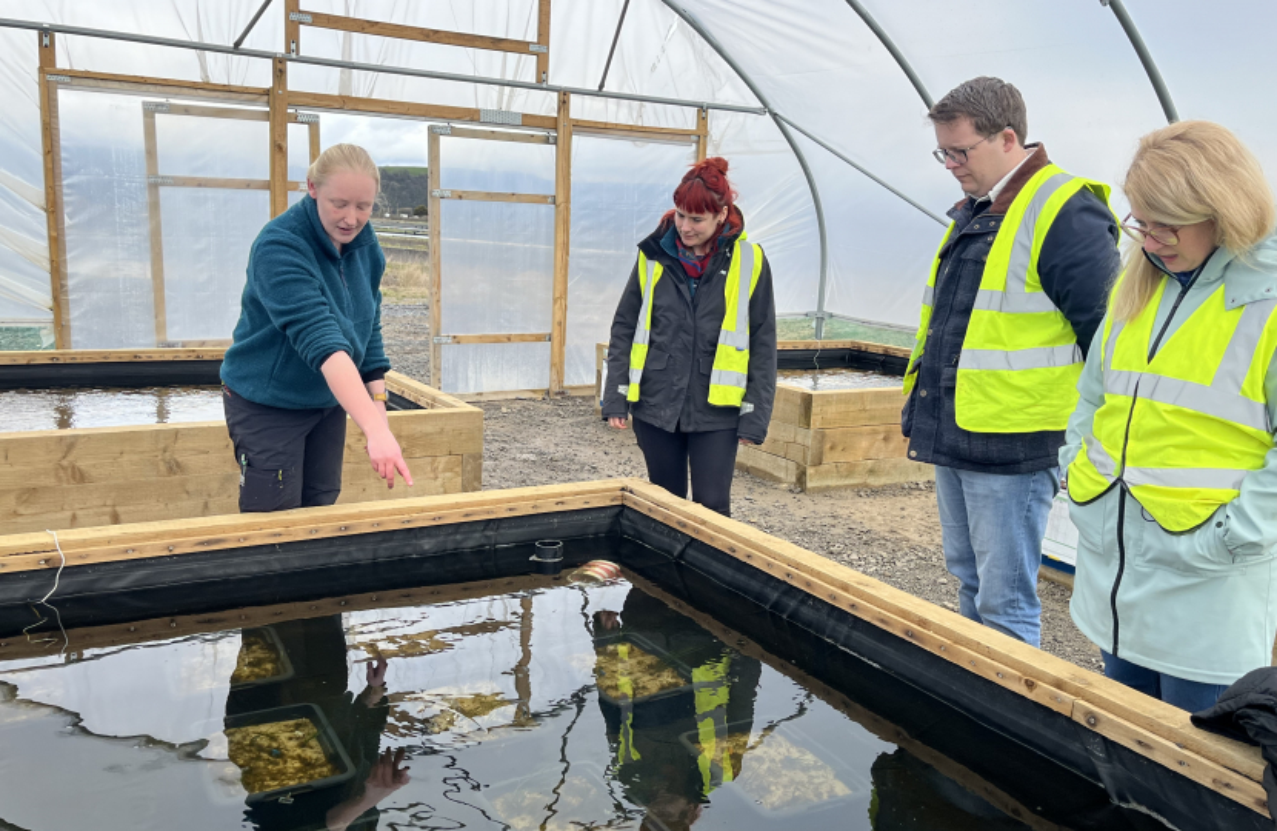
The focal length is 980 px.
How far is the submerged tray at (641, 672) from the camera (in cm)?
182.9
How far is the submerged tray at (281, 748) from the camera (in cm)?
149.8
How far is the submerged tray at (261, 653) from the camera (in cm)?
174.4
